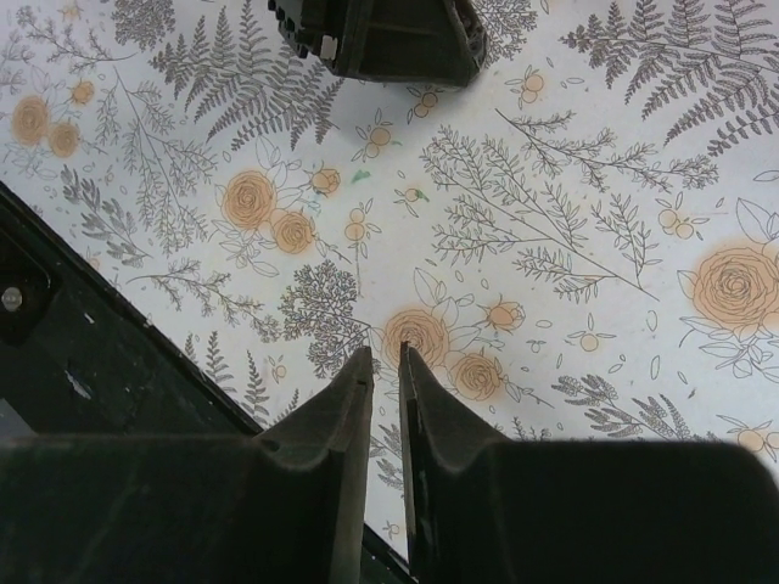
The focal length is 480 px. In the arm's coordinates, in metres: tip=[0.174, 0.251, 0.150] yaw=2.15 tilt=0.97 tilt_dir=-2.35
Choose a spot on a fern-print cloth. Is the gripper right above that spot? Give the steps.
Fern-print cloth: pixel (558, 224)
Going straight down, the gripper lands at: (456, 344)
Offset right in the image ≈ 0.057 m
Offset up in the image ≈ 0.068 m
Image right, in the arm's axes = (cos(yaw), sin(yaw)) = (cos(2.15), sin(2.15)) = (-0.547, 0.837)
Image up, in the arm's axes = (-sin(yaw), cos(yaw)) = (-0.837, -0.547)
Move = offset right * image right + offset up * image up = 0.057 * (-0.547, 0.837) + 0.068 * (-0.837, -0.547) = (-0.088, 0.011) m
New position = tip + move = (0.174, 0.251) + (-0.088, 0.011) = (0.086, 0.262) m
Distance to move = sqrt((-0.088)^2 + 0.011^2) = 0.089 m
Lined up (within 0.02 m)? 0.089 >= 0.02, so no
